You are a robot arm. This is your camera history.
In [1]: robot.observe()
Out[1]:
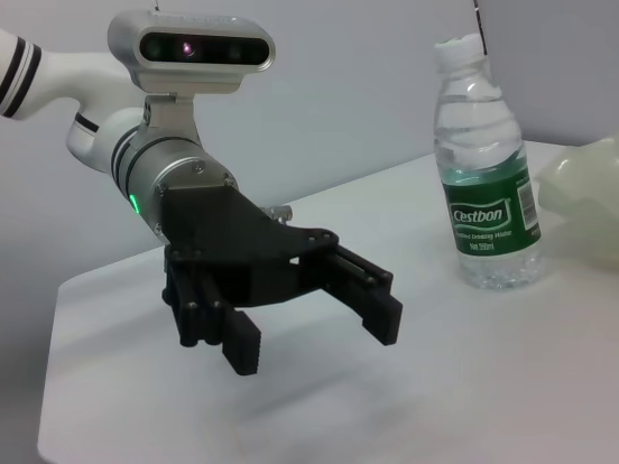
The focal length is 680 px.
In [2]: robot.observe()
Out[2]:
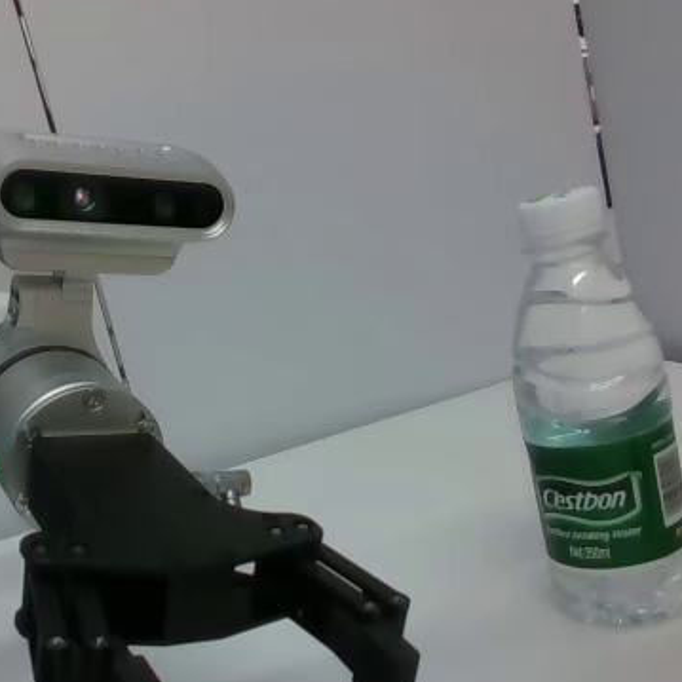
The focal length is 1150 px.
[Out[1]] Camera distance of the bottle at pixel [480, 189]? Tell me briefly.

Roughly 18.3 in.

